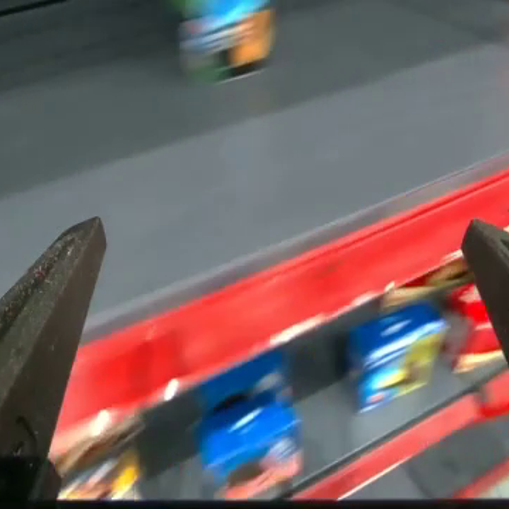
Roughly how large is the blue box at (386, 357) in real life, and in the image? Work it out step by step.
True span ≈ 11.2 cm
Edges: (352, 372), (445, 333)
Apparent span = √((445 − 352)² + (372 − 333)²) = 101 px
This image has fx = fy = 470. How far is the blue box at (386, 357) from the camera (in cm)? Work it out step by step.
Depth = focal length × true span ÷ apparent span = 470 × 11.2 ÷ 101 = 52.1 cm
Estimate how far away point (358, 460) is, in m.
0.537
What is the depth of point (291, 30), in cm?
38.9
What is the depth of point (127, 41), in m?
0.377
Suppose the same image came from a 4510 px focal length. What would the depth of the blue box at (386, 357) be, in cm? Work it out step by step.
Depth = focal length × true span ÷ apparent span = 4510 × 11.2 ÷ 101 = 500.1 cm
